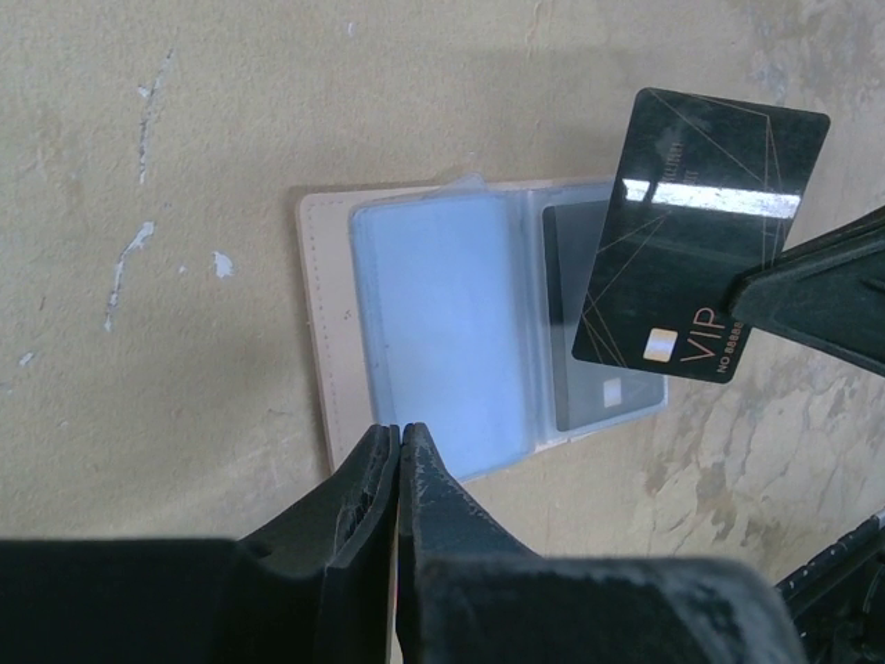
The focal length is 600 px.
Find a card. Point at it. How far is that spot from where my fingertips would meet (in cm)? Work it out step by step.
Where the fingertips would meet: pixel (400, 438), depth ≈ 14.8 cm
Card: pixel (718, 158), depth ≈ 16.8 cm
Forward = object depth - fingertip depth = 16.8 - 14.8 = 2.0 cm
Right of the fingertips ≈ 8.9 cm
Down from the fingertips ≈ -7.6 cm
Straight-line distance = √(forward² + right² + down²) = √(2.0² + 8.9² + (-7.6)²) = 11.9 cm
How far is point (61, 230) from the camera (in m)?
0.146
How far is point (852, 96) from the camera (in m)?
0.331
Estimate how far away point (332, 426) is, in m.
0.187
